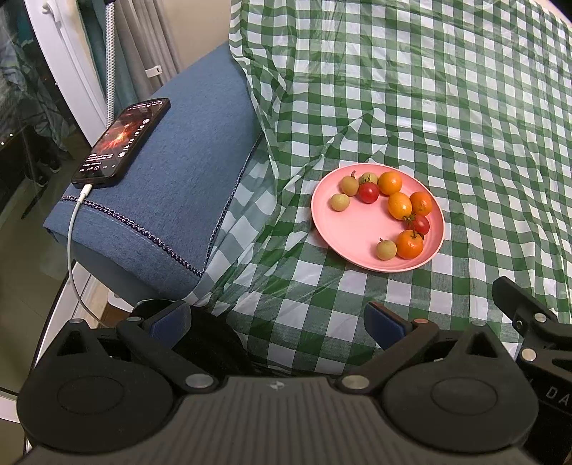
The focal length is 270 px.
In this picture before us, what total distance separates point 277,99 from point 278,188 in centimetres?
22.5

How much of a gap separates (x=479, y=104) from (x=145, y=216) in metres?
0.689

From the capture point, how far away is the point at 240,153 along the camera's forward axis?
398mm

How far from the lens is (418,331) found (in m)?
0.081

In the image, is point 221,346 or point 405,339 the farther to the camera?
point 221,346

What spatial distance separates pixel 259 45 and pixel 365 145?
1.038 feet

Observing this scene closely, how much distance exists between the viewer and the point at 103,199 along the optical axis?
0.728 feet

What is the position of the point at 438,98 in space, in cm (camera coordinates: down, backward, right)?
(-32.0, -45.9, 36.1)

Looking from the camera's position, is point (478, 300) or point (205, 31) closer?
point (478, 300)

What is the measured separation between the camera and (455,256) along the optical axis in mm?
317

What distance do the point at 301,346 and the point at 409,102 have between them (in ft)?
1.776

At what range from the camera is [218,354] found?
0.911ft

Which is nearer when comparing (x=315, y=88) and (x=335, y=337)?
(x=335, y=337)

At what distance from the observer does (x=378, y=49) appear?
18.00 inches

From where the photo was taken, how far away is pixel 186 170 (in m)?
0.288

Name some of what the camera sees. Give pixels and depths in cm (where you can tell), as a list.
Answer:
- black smartphone (121, 141): 25.8 cm
- white charging cable (69, 239)

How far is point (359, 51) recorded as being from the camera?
471 mm

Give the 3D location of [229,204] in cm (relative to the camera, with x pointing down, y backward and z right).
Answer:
(-5.0, -36.9, -7.0)
